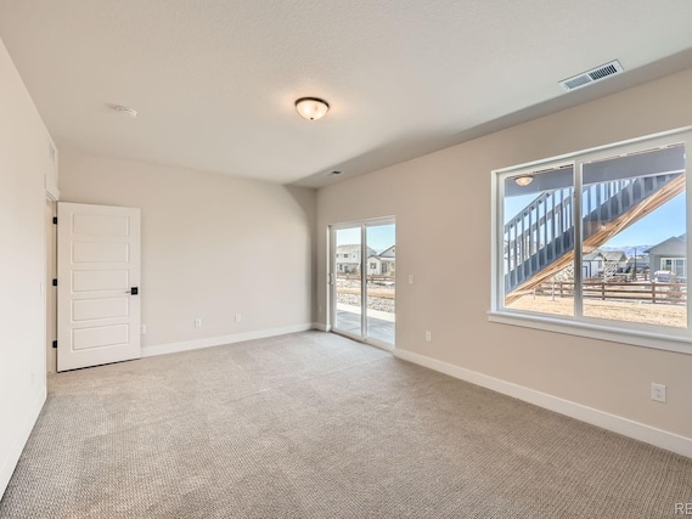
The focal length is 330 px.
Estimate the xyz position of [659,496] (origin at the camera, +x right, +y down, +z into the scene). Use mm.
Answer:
(1847, 1395, 1854)

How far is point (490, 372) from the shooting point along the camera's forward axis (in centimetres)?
347

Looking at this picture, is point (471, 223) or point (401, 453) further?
point (471, 223)

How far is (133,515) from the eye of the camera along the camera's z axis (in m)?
1.86

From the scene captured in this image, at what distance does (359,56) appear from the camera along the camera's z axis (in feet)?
7.13

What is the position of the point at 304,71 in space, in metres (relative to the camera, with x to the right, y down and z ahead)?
(-0.28, -1.33, 2.36)

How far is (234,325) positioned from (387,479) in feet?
13.1

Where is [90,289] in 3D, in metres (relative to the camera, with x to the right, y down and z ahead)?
(-3.19, 0.38, 4.36)

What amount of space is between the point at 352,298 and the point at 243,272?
186 cm

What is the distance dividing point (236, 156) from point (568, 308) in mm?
4146

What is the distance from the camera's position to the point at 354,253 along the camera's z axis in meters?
5.72

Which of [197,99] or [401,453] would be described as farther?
[197,99]

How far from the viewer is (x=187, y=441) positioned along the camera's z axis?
2.60 meters

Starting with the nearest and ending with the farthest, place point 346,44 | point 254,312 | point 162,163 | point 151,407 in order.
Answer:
point 346,44
point 151,407
point 162,163
point 254,312

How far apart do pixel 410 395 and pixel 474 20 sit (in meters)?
3.10

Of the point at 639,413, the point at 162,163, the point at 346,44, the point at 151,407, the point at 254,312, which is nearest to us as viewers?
the point at 346,44

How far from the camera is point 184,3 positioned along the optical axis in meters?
1.79

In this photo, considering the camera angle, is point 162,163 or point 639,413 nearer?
point 639,413

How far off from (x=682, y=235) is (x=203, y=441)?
3.92 meters

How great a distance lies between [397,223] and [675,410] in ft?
10.9

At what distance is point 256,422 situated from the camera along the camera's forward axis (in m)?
2.86

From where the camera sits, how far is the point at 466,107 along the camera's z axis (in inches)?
113

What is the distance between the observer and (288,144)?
3.86 meters
